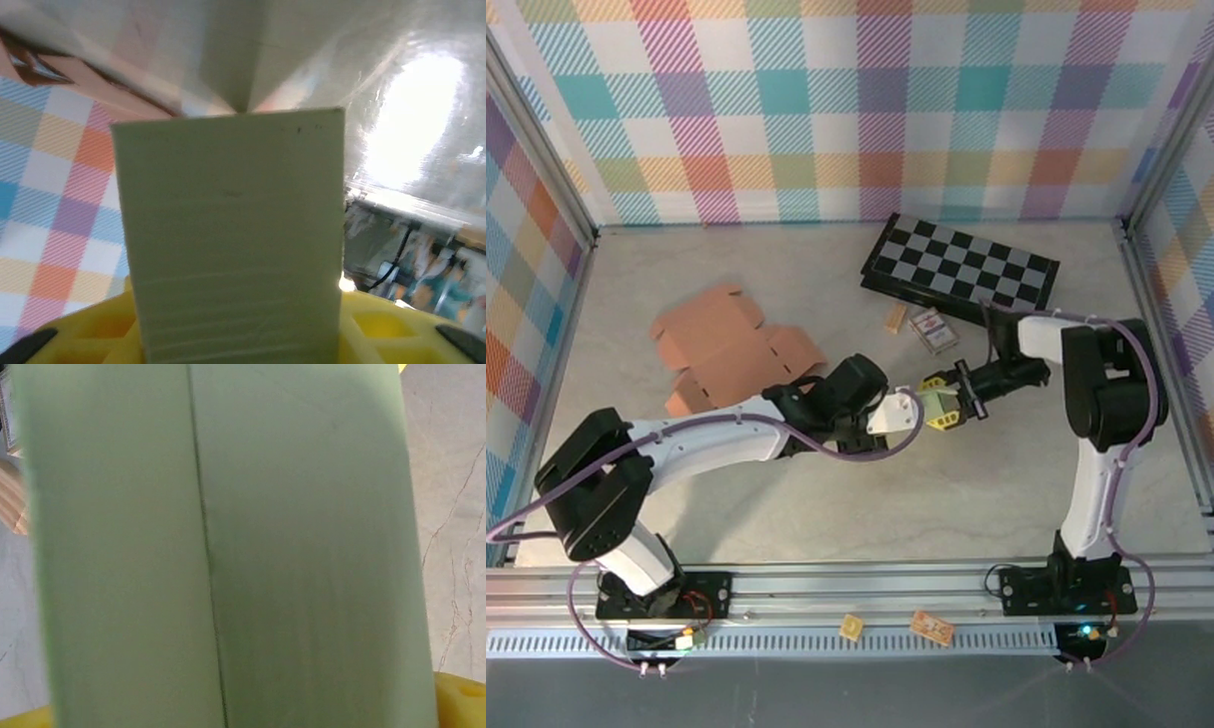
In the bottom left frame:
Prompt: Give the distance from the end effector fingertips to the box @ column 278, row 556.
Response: About 4.6 cm

